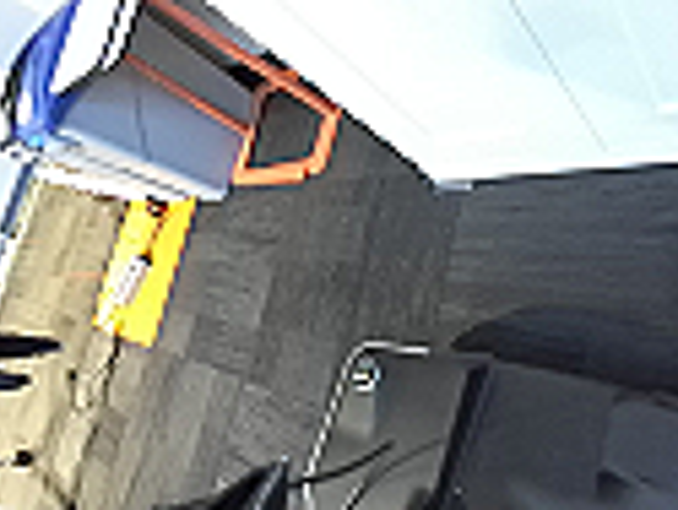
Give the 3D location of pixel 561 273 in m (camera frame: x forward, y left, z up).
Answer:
(0.909, -0.438, -0.037)

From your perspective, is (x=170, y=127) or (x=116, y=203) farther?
(x=116, y=203)

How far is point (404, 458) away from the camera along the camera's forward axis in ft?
2.282

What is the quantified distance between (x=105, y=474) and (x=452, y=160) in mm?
1736

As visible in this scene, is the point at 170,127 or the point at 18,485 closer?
the point at 170,127

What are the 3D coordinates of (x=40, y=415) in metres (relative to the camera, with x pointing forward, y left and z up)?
(2.306, 1.417, -0.763)

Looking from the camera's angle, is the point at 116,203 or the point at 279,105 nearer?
the point at 279,105

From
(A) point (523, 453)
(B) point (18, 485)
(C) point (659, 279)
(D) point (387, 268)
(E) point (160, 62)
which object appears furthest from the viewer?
(B) point (18, 485)

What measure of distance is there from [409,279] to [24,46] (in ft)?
4.827

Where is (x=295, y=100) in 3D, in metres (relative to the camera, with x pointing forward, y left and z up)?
(1.559, 0.139, 0.505)

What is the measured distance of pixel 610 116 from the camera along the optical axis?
2.420 feet

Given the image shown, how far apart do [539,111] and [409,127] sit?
254 mm

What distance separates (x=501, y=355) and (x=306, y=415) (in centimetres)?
55.7

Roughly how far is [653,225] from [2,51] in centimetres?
192.9

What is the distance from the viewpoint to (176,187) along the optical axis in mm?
1683

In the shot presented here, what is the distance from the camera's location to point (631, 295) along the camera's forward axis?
2.667ft

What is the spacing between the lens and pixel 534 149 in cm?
90.2

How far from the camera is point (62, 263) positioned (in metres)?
2.686

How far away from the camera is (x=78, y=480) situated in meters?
1.944

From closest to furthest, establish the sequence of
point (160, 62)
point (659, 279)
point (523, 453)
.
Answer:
point (523, 453) < point (659, 279) < point (160, 62)

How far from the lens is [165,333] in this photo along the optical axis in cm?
186.7

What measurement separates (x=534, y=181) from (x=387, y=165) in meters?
0.435

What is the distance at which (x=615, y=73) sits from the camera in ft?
2.090
